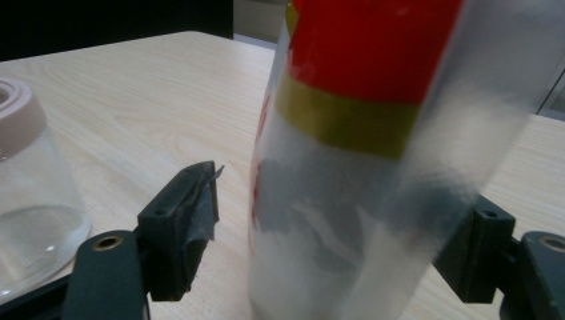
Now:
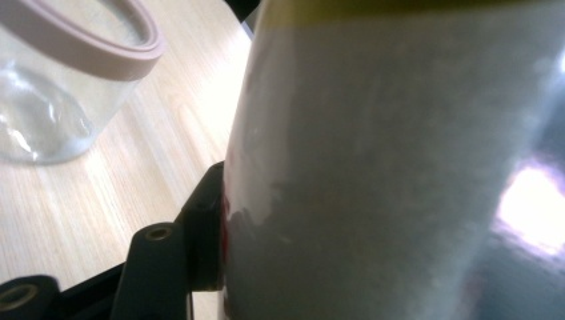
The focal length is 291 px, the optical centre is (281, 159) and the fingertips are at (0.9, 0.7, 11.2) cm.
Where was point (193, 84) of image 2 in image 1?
[186, 114]
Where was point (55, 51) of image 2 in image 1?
out of view
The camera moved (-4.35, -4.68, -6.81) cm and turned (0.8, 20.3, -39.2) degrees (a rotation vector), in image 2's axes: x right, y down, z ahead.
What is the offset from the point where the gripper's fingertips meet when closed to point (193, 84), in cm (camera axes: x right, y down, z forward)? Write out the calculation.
In image 1: (186, 114)
Lens distortion: small
Without the rotation = (186, 114) rotated by (-0.8, -20.3, 39.2) degrees = (123, 14)
Parallax in x = 123 - 193 = -70 px
Pixels from centre = 123 - 281 = -158 px
Depth = (focal length * move right - pixels from centre * move ahead) / parallax = (291 * (-4.35) - (-158) * (-6.81)) / (-70) = (-1265.85 - 1075.98) / (-70) = -2341.83 / (-70) = 33.5 cm
Right of the camera = (x - centre x) * depth / focal length = (193 - 281) * 33.5 / 291 = -10.1 cm
Down from the camera = (y - centre y) * depth / focal length = (84 - 159) * 33.5 / 291 = -8.6 cm
Offset = (right, down, depth) - fingertips = (-10.1, -8.6, 33.5) - (0.9, 0.7, 11.2) = (-11.0, -9.3, 22.3) cm
If I closed now, would that point be between the fingertips? no
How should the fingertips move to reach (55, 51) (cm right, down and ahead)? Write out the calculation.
In image 1: out of view, so can't triangulate
Depth ≈ 11.9 cm
Right of the camera ≈ -9.4 cm
Down from the camera ≈ -4.5 cm
Offset = (right, down, depth) - fingertips = (-9.4, -4.5, 11.9) - (0.9, 0.7, 11.2) = (-10.3, -5.2, 0.7) cm
If I closed now, would that point be between the fingertips? no
